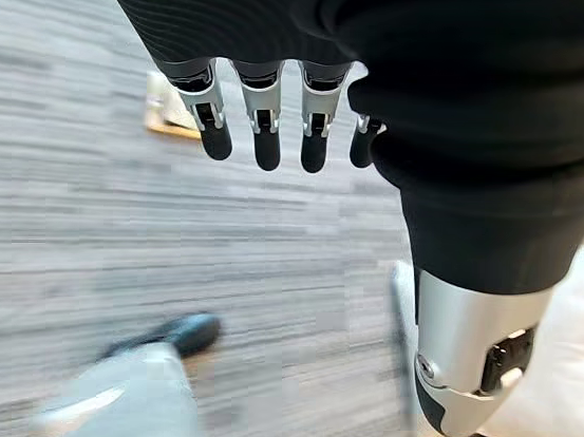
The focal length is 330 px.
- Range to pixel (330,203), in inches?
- I'd say 28.8 inches.
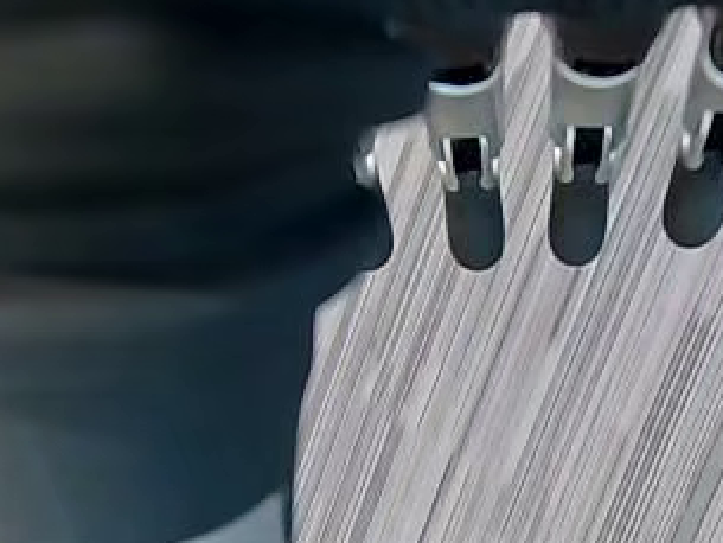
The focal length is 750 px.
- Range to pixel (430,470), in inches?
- I'd say 32.5 inches.
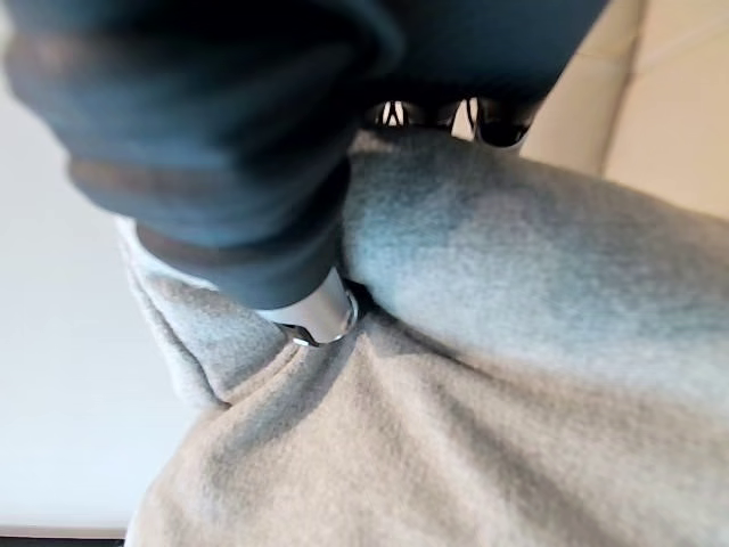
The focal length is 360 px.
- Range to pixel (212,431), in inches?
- I'd say 4.1 inches.
